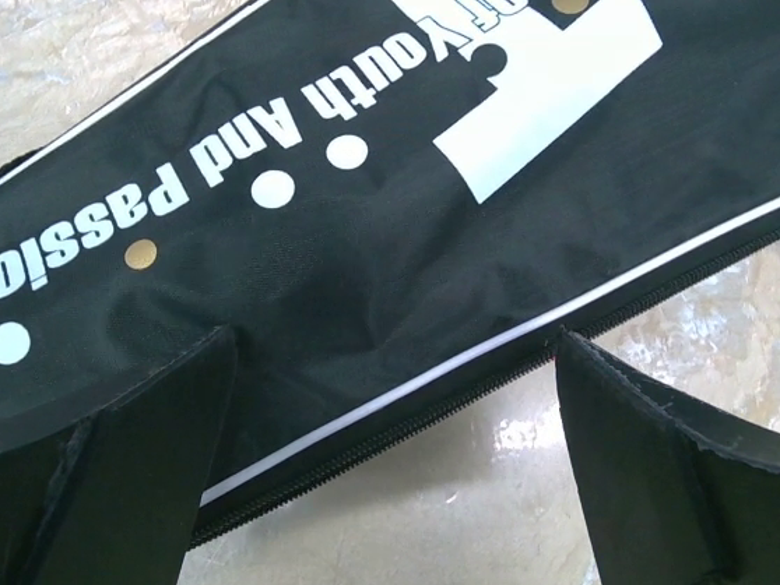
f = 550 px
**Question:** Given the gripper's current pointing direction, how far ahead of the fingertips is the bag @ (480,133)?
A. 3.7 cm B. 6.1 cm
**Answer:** B

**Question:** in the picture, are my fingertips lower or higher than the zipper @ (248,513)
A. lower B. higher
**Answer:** B

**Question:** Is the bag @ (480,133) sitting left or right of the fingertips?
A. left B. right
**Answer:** B

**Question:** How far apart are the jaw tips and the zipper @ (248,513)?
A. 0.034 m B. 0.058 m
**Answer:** B

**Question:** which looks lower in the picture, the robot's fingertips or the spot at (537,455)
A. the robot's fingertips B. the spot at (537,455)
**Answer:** B

